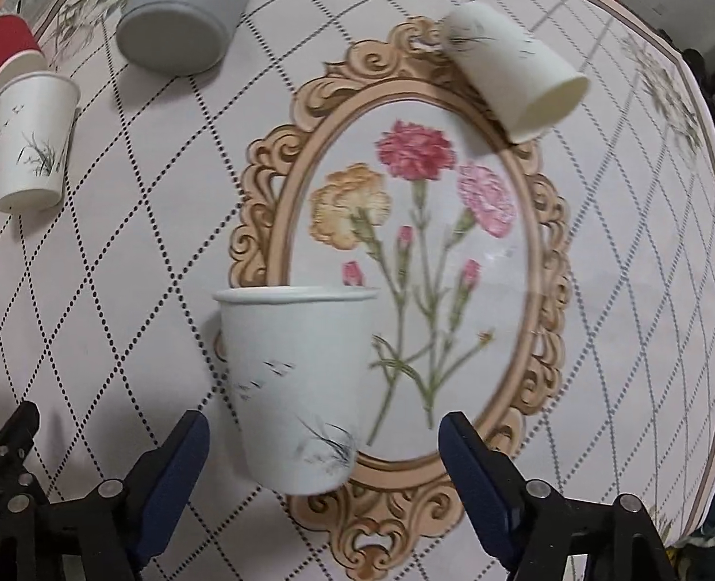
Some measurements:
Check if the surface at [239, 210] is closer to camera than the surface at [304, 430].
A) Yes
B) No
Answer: B
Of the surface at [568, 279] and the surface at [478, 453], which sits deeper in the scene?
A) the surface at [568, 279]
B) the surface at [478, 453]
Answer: A
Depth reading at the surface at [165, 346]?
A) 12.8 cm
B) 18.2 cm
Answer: B
